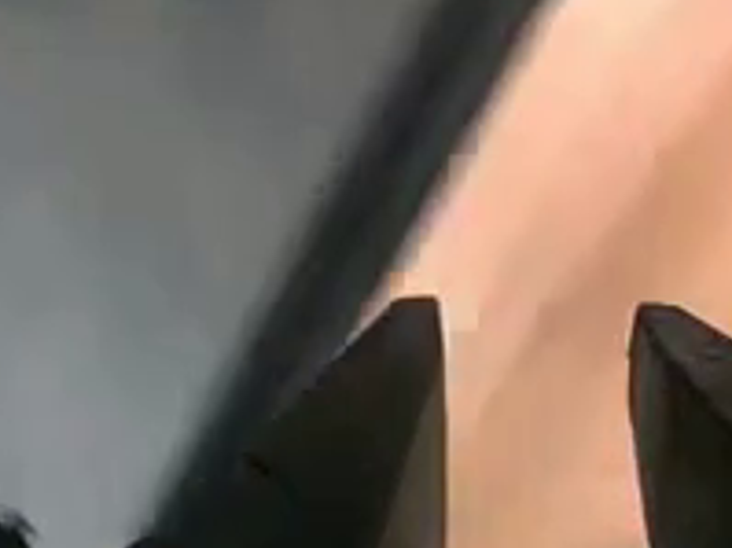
**Question:** Along the viewing direction, how far away is the point at x=5, y=222 (cm)? A rough figure will do. Leave out the unit.
**Answer:** 131

**Question:** So how far away from us is the point at x=211, y=314 in this picture (cm)? A rough figure will do. Leave out the unit.
**Answer:** 123

**Question:** How far away does the point at x=86, y=248 sit from the point where this was shot (cm)? A rough figure will do. Leave out the unit.
**Answer:** 128

**Question:** how far apart the point at x=480, y=270 and the point at x=406, y=104
In cm, please. A rough figure will do. Leave out the unit.
**Answer:** 4

**Question:** Depth difference? the point at x=160, y=75 vs. the point at x=406, y=104. In cm, please. A rough figure will do. Leave out the unit.
**Answer:** 99

**Question:** How far is the point at x=480, y=270 from me, looking through this camera (cm)? A rough figure will do. Leave out the unit.
**Answer:** 23

**Question:** The point at x=86, y=248 is how far from the point at x=64, y=362 (cm)? A rough figure will do. Leave out the unit.
**Answer:** 12

